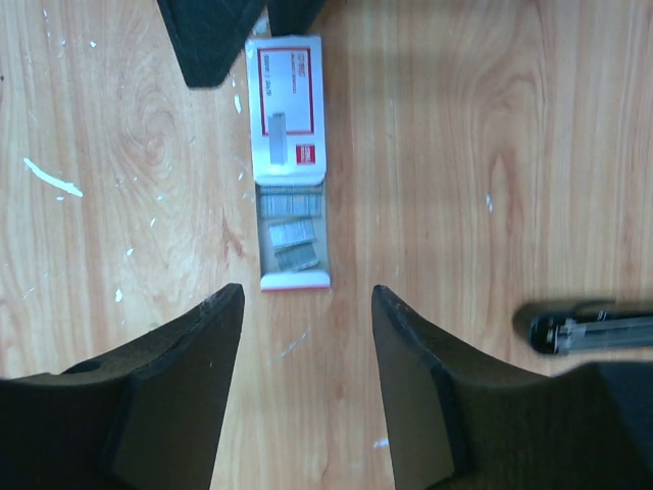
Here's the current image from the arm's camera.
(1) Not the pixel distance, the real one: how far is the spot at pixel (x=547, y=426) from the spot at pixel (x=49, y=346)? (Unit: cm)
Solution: 26.0
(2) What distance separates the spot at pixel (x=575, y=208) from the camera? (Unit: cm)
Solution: 23.4
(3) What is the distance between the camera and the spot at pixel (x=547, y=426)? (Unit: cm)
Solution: 4.1
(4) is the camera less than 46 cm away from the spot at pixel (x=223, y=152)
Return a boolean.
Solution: True
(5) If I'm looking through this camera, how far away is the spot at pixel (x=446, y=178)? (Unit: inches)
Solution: 8.9
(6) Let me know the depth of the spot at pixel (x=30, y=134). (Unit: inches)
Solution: 8.2
